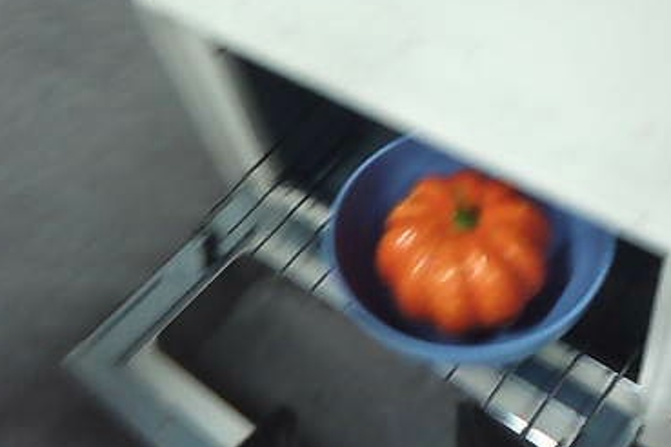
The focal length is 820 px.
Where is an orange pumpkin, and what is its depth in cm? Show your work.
Position in the image: (460, 260)
Edge pixels: (386, 221), (540, 285)
Apparent span = √((540 − 386)² + (285 − 221)²) = 167 px
Physical span ≈ 7.9 cm
Depth = focal length × physical span ÷ apparent span = 820 × 7.9 ÷ 167 = 38.8 cm
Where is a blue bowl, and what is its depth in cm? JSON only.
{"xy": [582, 248], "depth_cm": 37.8}
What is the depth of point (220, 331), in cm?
53.3
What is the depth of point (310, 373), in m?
0.51
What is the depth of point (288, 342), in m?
0.52
